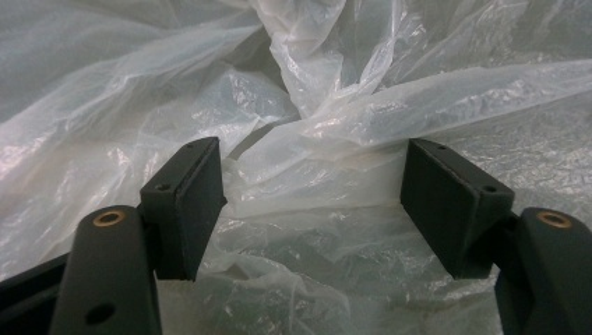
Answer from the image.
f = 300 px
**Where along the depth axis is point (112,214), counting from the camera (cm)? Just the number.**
7.3

